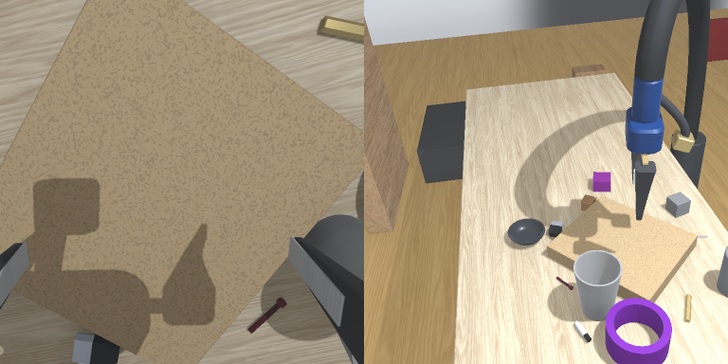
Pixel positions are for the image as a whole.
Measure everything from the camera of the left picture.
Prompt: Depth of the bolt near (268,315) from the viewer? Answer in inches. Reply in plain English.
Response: The bolt near (268,315) lies at roughly 11.4 inches from the camera.

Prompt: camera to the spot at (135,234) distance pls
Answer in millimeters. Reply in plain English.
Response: The spot at (135,234) lies at roughly 236 millimeters from the camera.

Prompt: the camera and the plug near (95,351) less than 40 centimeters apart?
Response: Yes.

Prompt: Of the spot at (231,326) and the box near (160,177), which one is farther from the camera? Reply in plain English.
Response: Looking at the box near (160,177) and the spot at (231,326), the one further back is the spot at (231,326).

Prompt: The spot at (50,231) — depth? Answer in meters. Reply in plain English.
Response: The spot at (50,231) lies at roughly 0.233 meters from the camera.

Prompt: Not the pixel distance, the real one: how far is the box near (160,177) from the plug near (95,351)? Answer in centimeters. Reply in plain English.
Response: Measured in 3D, the distance from the box near (160,177) to the plug near (95,351) is 16.1 centimeters.

